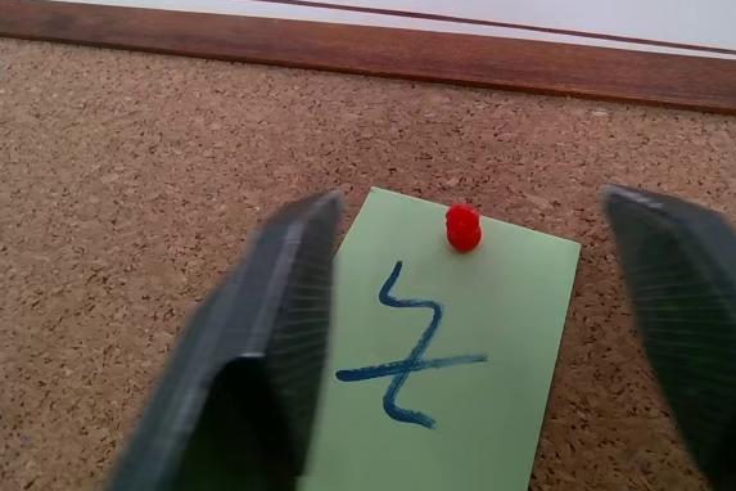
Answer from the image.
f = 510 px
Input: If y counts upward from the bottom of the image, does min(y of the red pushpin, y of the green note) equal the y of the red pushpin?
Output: No
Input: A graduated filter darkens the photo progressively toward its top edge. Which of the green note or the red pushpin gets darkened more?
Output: The red pushpin
